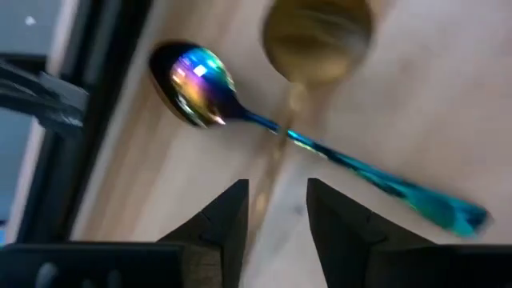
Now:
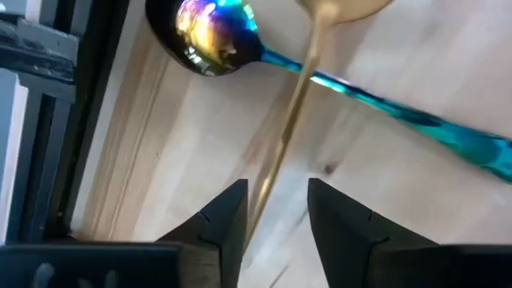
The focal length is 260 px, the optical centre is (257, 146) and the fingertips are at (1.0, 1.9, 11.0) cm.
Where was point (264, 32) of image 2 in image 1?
[244, 92]
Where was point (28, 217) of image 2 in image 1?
[36, 224]
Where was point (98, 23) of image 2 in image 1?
[106, 75]
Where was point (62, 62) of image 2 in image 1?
[73, 109]
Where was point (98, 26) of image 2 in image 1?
[105, 78]
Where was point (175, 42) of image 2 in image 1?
[171, 93]
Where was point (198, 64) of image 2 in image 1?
[189, 114]
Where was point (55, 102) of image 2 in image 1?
[64, 138]
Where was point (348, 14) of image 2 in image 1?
[317, 79]
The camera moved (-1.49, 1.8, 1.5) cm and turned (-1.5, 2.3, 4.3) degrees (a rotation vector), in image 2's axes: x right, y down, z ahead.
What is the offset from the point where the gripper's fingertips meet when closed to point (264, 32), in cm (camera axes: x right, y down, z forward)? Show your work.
Same point in image 1: (244, 92)
Lens distortion: small
Corrected for the turn = (244, 92) rotated by (1.5, -2.3, -4.3) degrees = (229, 86)
Disparity in y = 86 - 32 = 54 px
Pixels from centre = 86 - 146 = -60 px
Depth = (focal length * move down - pixels from centre * move ahead) / disparity = (260 * 1.8 - (-60) * 1.5) / 54 = (468 - (-90)) / 54 = 558 / 54 = 10.3 cm
Right of the camera = (x - centre x) * depth / focal length = (264 - 257) * 10.3 / 260 = 0.3 cm
Down from the camera = (y - centre y) * depth / focal length = (32 - 146) * 10.3 / 260 = -4.5 cm
Offset = (right, down, depth) - fingertips = (0.3, -4.5, 10.3) - (1.0, 1.9, 11.0) = (-0.7, -6.4, -0.7) cm
Would closing now pinch that exact spot? no
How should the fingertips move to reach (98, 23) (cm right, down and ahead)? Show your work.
Same point in image 1: (106, 75)
Lens distortion: small
Corrected for the turn = (106, 75) rotated by (1.5, -2.3, -4.3) degrees = (85, 78)
Disparity in y = 78 - 23 = 55 px
Pixels from centre = 78 - 146 = -68 px
Depth = (focal length * move down - pixels from centre * move ahead) / disparity = (260 * 1.8 - (-68) * 1.5) / 55 = (468 - (-102)) / 55 = 570 / 55 = 10.4 cm
Right of the camera = (x - centre x) * depth / focal length = (98 - 257) * 10.4 / 260 = -6.4 cm
Down from the camera = (y - centre y) * depth / focal length = (23 - 146) * 10.4 / 260 = -4.9 cm
Offset = (right, down, depth) - fingertips = (-6.4, -4.9, 10.4) - (1.0, 1.9, 11.0) = (-7.4, -6.8, -0.6) cm
Would closing now pinch that exact spot? no
